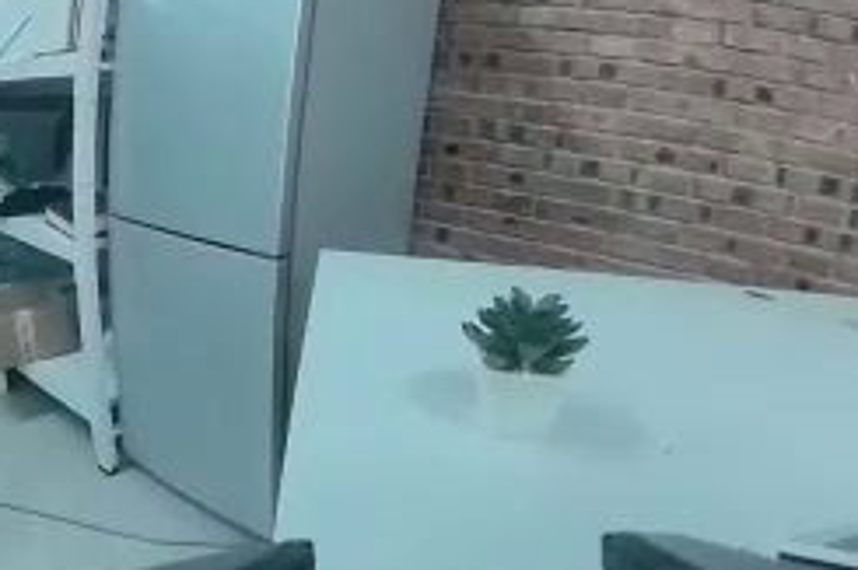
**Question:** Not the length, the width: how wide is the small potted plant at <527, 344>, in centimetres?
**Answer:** 5.7

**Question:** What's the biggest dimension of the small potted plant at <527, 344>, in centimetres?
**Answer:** 8.4

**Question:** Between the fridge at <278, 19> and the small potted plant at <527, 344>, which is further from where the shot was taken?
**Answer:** fridge

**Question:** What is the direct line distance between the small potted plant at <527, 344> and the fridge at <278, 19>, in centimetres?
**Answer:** 73.6

